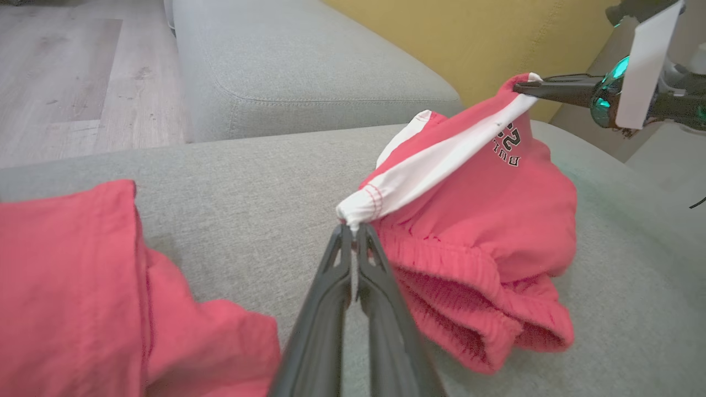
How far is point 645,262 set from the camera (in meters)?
0.235

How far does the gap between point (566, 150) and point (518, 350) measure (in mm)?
395

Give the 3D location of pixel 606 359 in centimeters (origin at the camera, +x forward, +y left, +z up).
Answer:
(15.7, -15.5, -9.1)

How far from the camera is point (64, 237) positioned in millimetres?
101

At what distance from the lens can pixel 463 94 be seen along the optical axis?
68.0 cm

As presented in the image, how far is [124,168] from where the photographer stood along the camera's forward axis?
0.197 meters

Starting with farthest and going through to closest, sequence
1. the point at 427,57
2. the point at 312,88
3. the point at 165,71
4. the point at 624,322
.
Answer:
the point at 165,71 > the point at 427,57 > the point at 312,88 > the point at 624,322

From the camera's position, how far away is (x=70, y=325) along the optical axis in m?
0.078

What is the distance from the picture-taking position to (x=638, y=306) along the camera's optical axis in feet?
0.633

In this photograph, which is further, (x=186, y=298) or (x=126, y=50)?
(x=126, y=50)

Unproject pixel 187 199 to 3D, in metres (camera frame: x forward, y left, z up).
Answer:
(0.182, 0.113, 0.008)

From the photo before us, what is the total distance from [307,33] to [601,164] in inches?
23.85

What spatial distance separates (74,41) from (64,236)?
1.735 meters

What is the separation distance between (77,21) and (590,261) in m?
2.241

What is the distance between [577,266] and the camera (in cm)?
20.6

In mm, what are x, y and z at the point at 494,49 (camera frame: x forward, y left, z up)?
(598, -319, 365)

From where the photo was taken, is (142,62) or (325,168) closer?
(325,168)

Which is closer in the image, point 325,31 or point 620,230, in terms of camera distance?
point 620,230

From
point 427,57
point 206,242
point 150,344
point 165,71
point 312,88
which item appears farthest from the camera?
point 165,71

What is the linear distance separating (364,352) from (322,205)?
0.341ft

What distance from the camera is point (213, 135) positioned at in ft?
1.431

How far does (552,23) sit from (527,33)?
0.047 meters

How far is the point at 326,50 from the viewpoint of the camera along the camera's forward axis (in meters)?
0.535
